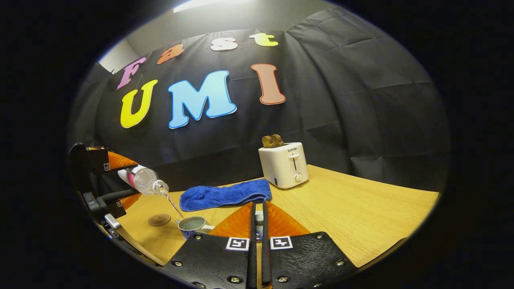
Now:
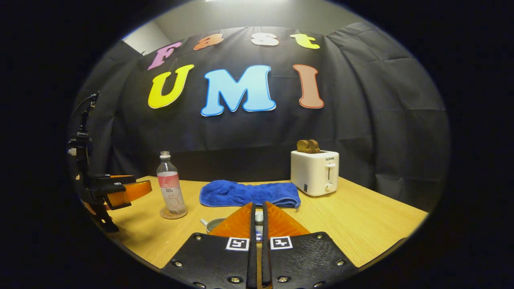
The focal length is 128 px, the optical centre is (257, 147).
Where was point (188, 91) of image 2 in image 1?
[155, 107]
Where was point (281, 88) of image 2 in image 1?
[241, 90]
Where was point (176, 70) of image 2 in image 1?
[142, 87]
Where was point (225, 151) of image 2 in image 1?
[197, 158]
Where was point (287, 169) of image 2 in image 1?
[258, 166]
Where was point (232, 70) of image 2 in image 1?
[193, 80]
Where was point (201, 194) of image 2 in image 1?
[180, 201]
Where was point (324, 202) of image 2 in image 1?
[296, 193]
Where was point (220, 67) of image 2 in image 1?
[181, 78]
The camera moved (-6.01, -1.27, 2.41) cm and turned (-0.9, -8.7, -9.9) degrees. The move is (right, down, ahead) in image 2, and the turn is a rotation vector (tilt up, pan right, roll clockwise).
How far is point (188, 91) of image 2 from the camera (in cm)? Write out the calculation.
In image 1: (155, 107)
Lens distortion: too large to triangulate
Depth by eye ≈ 56.9 cm
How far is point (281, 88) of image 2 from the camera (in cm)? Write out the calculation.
In image 1: (241, 90)
Lens distortion: too large to triangulate
Depth by eye ≈ 60.4 cm
